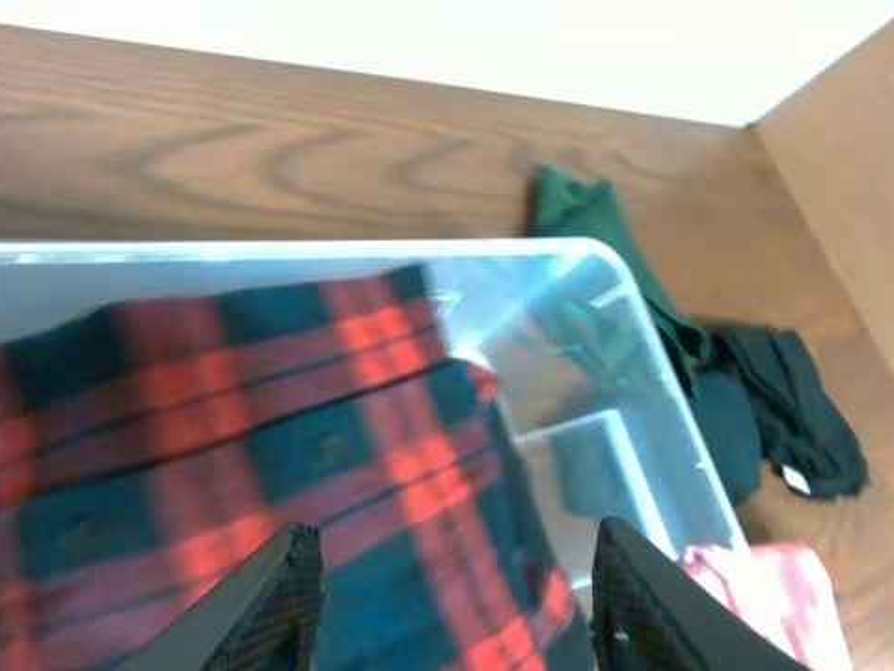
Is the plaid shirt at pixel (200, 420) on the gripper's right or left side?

Left

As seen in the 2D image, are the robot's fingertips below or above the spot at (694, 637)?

Above

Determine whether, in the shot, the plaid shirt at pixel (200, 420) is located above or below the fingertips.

Above

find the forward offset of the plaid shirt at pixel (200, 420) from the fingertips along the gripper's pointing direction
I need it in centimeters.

Roughly 10.2 centimeters

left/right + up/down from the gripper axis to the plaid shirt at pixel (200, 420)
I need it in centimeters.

Left 8.2 centimeters, down 4.5 centimeters

